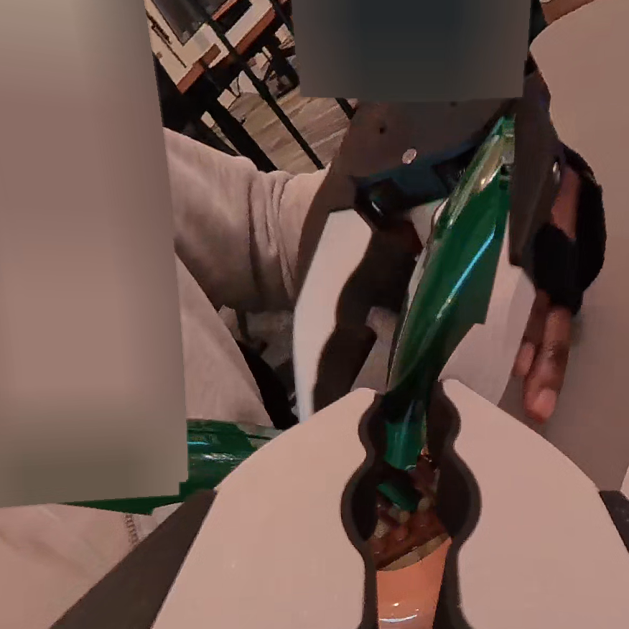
camera depth of the surface at (456, 290) (centimetres):
12.7
camera depth of the surface at (342, 260) (centimetres):
22.0
camera depth of the surface at (558, 93) (centimetres):
45.2
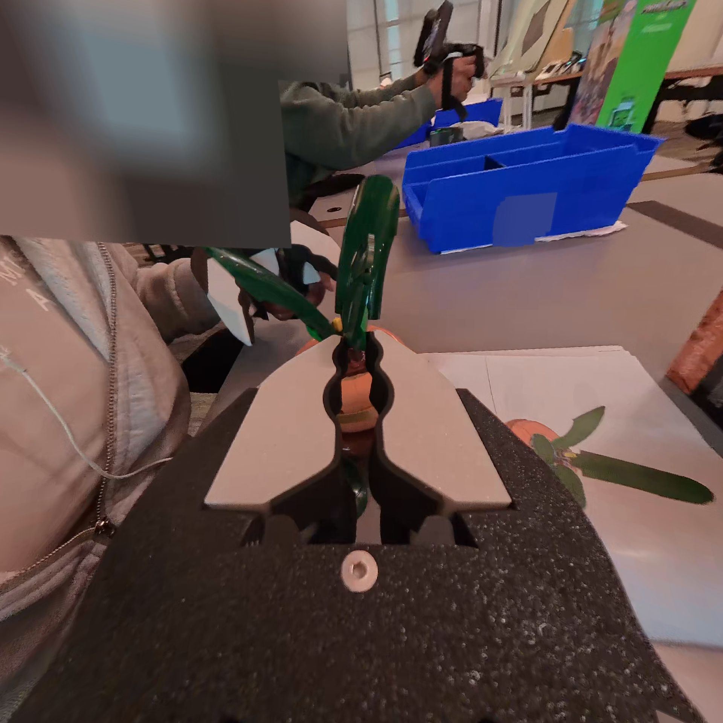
camera depth of the surface at (174, 419) (centimetres):
26.9
camera depth of the surface at (373, 362) (centimetres):
12.3
camera depth of the surface at (630, 325) (centimetres):
28.1
